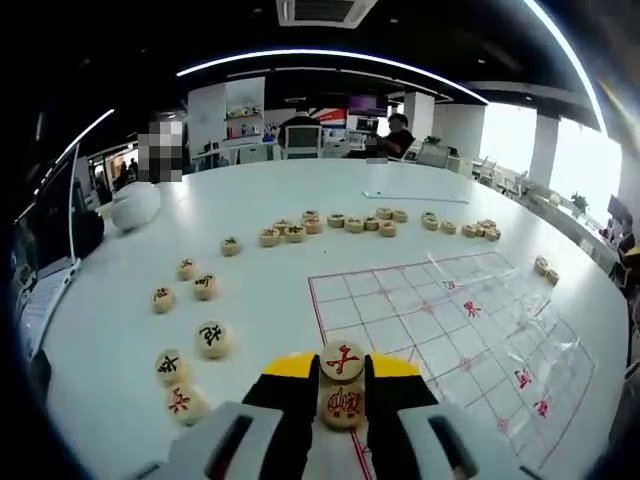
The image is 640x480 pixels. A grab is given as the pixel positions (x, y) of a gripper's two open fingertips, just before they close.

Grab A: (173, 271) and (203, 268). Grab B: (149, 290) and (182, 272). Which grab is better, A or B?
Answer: A

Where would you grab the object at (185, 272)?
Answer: [[170, 280], [204, 263]]

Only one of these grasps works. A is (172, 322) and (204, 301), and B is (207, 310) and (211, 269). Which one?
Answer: B

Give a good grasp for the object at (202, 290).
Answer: [[185, 298], [226, 278]]

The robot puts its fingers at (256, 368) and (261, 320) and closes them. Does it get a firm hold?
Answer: No

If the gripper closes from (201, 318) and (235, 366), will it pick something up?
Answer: Yes

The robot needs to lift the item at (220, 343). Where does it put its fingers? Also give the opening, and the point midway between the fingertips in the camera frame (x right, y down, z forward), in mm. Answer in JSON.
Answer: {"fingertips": [[178, 335], [257, 344]], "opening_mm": 71, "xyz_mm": [-89, 60, 128]}

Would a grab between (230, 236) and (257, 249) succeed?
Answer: No

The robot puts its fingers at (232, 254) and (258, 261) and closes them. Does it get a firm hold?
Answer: No

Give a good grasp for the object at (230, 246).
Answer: [[214, 253], [248, 244]]

